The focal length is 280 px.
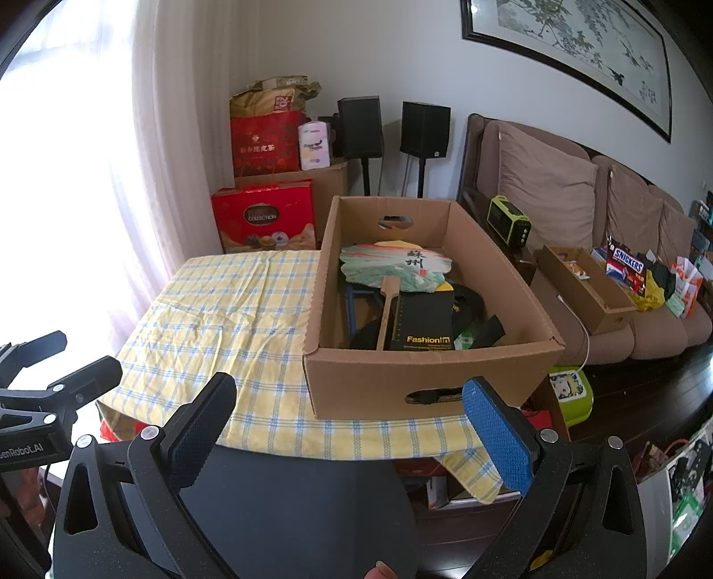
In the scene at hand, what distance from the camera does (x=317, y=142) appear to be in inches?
30.95

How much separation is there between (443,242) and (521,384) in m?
0.381

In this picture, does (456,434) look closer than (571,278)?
Yes

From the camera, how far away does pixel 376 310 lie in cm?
40.0

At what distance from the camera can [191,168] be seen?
568 mm

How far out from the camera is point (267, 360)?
0.339 metres

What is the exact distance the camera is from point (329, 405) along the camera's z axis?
0.806ft

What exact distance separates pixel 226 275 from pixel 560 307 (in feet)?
2.998

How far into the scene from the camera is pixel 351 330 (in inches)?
14.03

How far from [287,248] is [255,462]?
72.8 centimetres

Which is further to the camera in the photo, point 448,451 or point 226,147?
point 226,147

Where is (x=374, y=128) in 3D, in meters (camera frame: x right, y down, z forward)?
(0.086, -0.565, 0.801)

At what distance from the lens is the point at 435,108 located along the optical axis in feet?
2.634

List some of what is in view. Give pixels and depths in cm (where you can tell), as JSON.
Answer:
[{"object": "brown cardboard box", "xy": [428, 379], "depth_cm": 21.1}, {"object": "smaller cardboard box", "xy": [584, 285], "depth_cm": 60.7}, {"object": "brown sofa", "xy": [579, 201]}, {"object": "painted hand fan", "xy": [392, 267], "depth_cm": 43.5}]

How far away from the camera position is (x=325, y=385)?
22.2cm

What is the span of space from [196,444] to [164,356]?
1.183 feet

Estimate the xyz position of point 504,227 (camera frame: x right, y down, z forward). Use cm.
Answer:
(40.4, -18.0, 62.1)

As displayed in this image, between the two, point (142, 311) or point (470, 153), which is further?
point (470, 153)
